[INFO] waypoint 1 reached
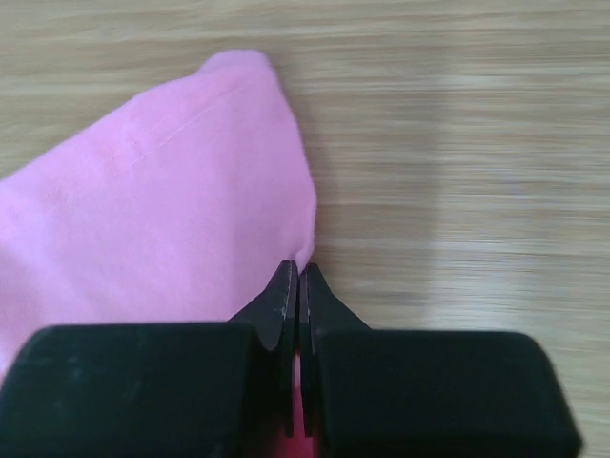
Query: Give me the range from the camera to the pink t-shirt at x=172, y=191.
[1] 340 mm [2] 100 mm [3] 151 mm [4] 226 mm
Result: [3]
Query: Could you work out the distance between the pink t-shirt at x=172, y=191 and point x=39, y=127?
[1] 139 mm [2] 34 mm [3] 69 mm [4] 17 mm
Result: [3]
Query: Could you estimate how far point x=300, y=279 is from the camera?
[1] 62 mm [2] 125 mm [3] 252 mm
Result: [2]
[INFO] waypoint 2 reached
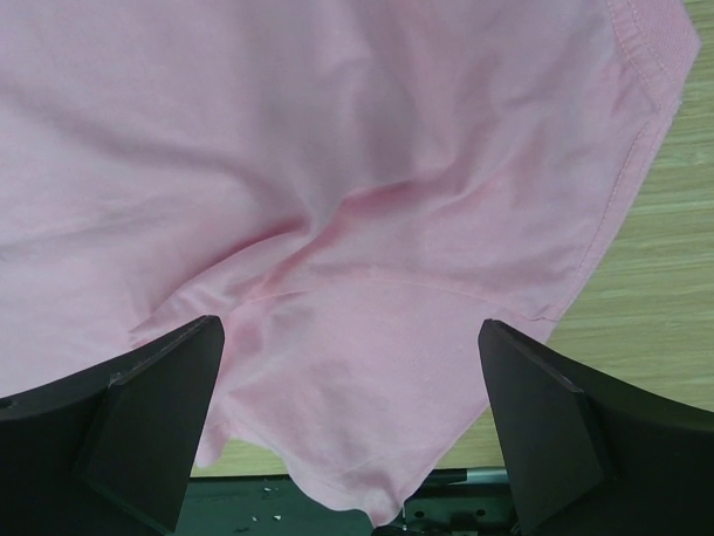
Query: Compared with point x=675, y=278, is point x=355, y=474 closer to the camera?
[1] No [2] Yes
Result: [1]
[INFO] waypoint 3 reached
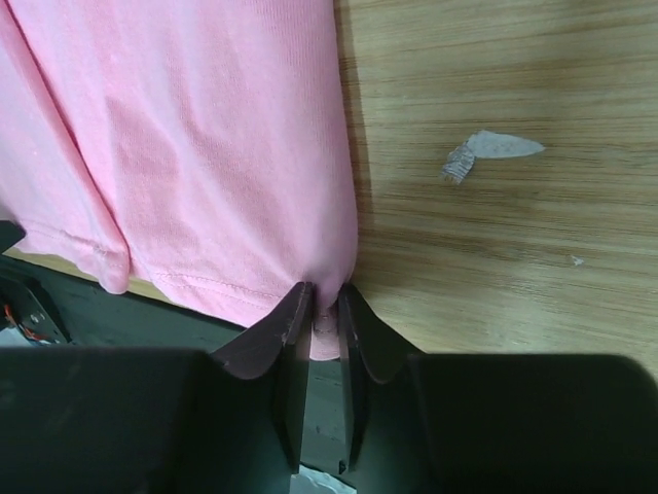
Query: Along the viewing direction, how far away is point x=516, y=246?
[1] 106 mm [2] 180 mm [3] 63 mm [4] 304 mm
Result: [1]
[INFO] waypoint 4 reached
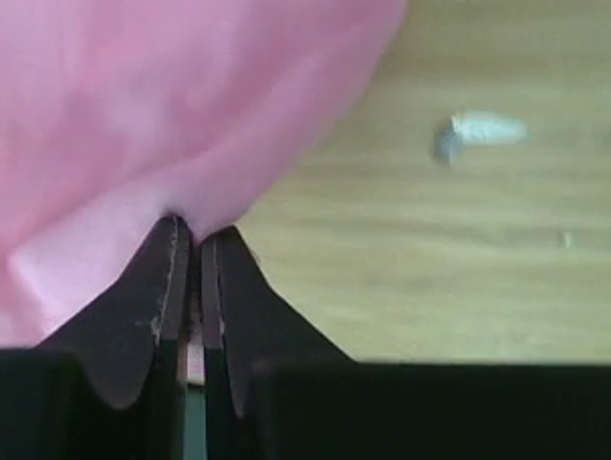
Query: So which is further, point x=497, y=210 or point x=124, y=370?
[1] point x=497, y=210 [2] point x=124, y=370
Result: [1]
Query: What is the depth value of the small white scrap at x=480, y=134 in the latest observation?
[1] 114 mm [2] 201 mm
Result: [2]
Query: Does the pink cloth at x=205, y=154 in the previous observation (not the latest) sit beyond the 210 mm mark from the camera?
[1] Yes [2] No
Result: [2]
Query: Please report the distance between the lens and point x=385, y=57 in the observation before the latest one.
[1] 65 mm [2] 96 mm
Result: [2]
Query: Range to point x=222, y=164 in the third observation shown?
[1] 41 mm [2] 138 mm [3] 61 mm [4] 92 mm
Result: [2]
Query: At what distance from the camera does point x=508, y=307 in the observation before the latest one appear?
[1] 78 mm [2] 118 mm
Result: [2]
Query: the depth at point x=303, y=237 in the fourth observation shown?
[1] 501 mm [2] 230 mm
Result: [2]
